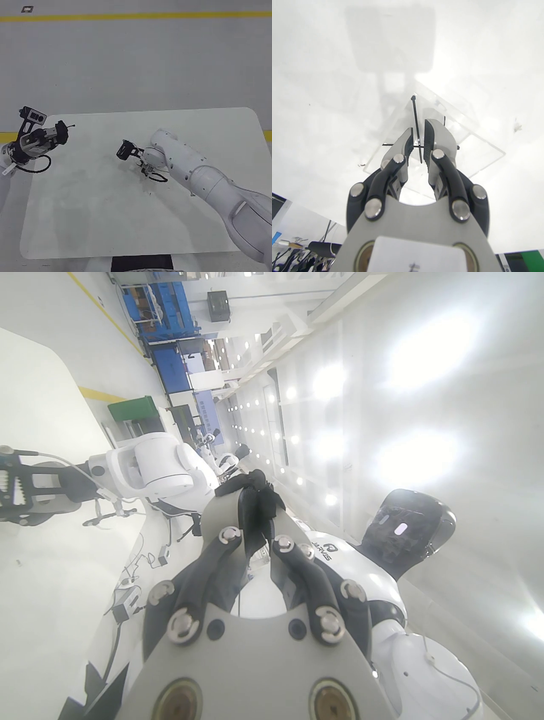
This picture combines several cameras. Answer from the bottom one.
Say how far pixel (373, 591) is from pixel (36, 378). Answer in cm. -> Going straight from pixel (373, 591) to pixel (36, 378) covers 92.9 centimetres.
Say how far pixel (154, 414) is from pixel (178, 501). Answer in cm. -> Going straight from pixel (154, 414) to pixel (178, 501) covers 230.0 centimetres.
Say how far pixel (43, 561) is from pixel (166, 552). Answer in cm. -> Going straight from pixel (43, 561) to pixel (166, 552) covers 235.6 centimetres.
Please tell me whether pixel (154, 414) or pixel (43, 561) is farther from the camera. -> Looking at pixel (154, 414) and pixel (43, 561), the one further back is pixel (154, 414).
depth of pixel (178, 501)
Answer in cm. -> The camera sees pixel (178, 501) at a depth of 37.6 centimetres.
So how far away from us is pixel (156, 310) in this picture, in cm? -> From the lens, pixel (156, 310) is about 427.3 centimetres away.
